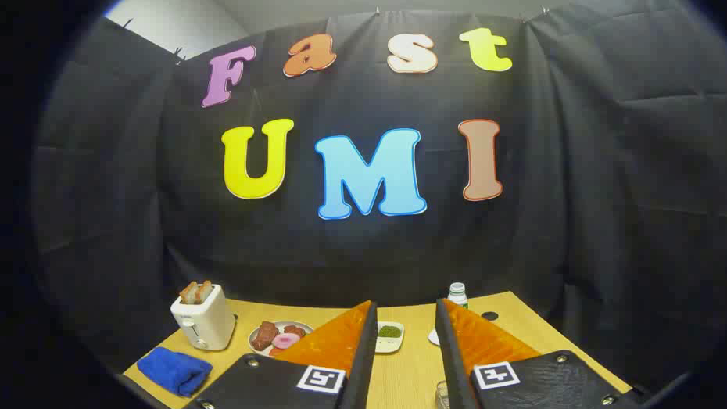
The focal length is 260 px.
**Depth of pixel column 409, row 244 from the viewer? Answer in a sentence.**
The z-distance from the camera to pixel column 409, row 244 is 82.8cm.

**Along the viewing direction, how far away is the wooden table at pixel column 404, row 389? Answer in a sentence.**
The scene depth at the wooden table at pixel column 404, row 389 is 39.0cm.

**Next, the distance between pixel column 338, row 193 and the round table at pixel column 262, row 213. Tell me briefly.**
The camera can't see the round table from here.

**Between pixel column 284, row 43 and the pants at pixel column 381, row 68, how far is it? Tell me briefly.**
I can't find the pants in this picture.

